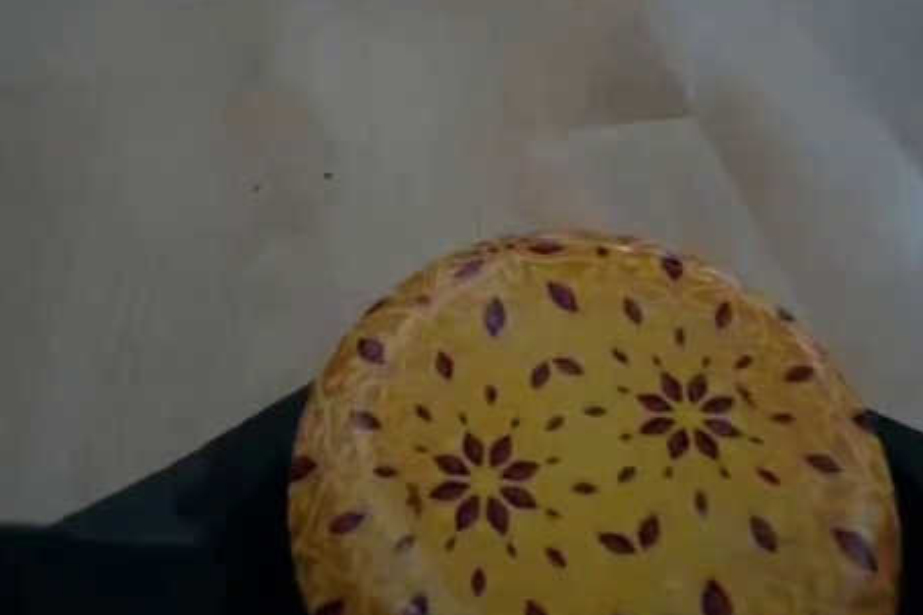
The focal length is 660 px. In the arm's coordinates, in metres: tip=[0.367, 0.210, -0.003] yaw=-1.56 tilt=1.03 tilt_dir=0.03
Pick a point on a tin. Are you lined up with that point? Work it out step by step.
Tin: at (589, 444)
Spot straight below the gripper: (553, 395)
Gap right in the picture ≈ 0.001 m
Gap up in the picture ≈ -0.024 m
Picture right, in the arm's axes = (cos(yaw), sin(yaw)) = (cos(-1.56), sin(-1.56)) = (0.011, -1.000)
Picture up, in the arm's axes = (-sin(yaw), cos(yaw)) = (1.000, 0.011)
Move = gap right × picture right + gap up × picture up = 0.001 × (0.011, -1.000) + (-0.024) × (1.000, 0.011) = (-0.024, -0.001) m
New position = tip + move = (0.367, 0.210) + (-0.024, -0.001) = (0.343, 0.209) m
Length of the move = √((-0.024)² + (-0.001)²) = 0.024 m
Lined up (within 0.02 m)? 0.024 ≥ 0.02, so no
